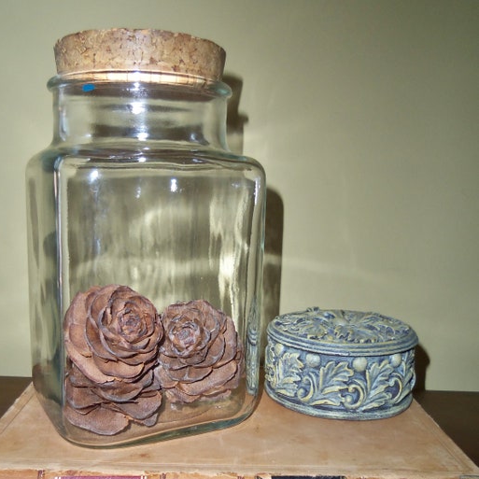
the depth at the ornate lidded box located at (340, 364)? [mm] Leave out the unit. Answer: 469
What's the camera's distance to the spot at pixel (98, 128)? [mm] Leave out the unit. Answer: 460
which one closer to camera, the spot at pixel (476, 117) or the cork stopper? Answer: cork stopper
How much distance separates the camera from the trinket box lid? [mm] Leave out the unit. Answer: 484
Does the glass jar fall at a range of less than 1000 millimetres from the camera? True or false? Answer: True
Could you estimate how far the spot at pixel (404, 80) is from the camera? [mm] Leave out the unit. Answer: 563
